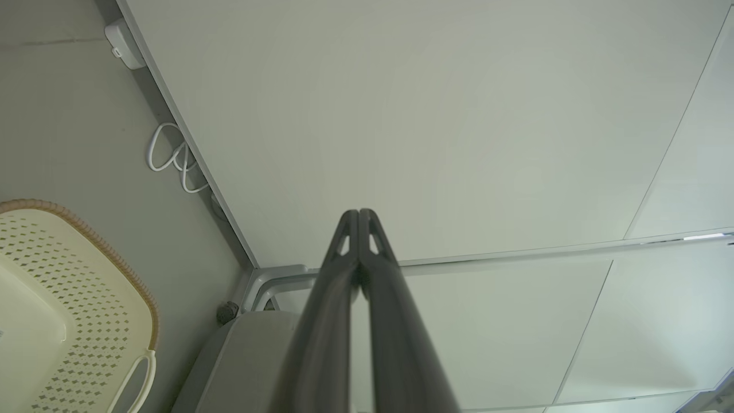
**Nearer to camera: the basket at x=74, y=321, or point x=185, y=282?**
Should be the basket at x=74, y=321.

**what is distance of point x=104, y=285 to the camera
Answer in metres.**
The camera is 0.396 metres from point x=104, y=285.

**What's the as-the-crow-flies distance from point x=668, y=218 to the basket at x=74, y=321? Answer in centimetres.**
That's roughly 139.8 centimetres.

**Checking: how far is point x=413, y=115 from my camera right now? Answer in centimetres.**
Roughly 64.2 centimetres.

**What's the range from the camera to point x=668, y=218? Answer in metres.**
I'd say 0.776 metres.

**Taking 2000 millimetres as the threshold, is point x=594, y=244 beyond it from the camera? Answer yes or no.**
No.

